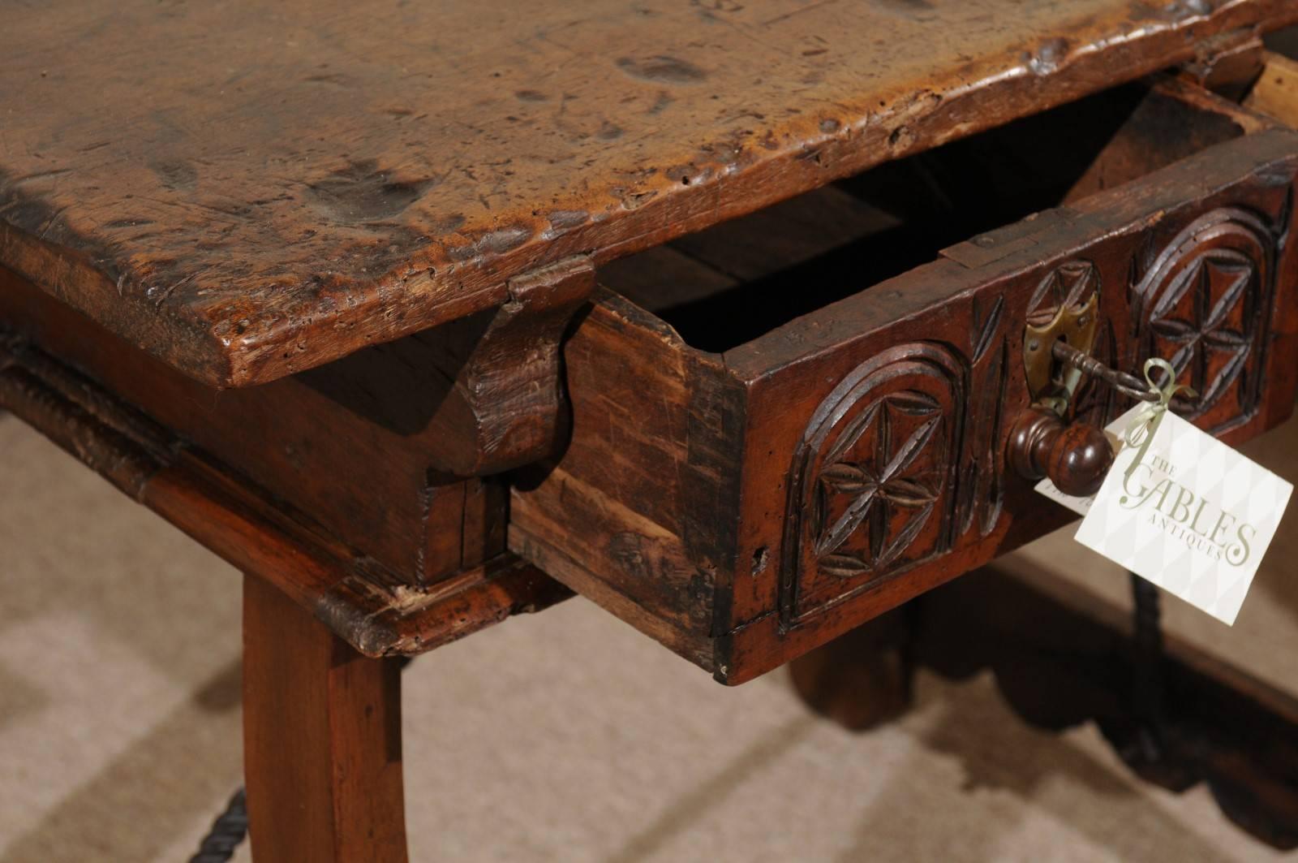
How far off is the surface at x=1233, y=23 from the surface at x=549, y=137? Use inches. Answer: roughly 13.8 inches
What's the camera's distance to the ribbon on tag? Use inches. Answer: roughly 42.8 inches
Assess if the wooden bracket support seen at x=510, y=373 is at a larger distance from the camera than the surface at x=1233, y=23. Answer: no
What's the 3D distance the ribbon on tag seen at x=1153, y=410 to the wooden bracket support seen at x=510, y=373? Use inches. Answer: roughly 10.0 inches
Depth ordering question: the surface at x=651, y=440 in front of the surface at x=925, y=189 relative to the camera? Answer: yes
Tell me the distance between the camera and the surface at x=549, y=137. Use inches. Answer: roughly 41.6 inches
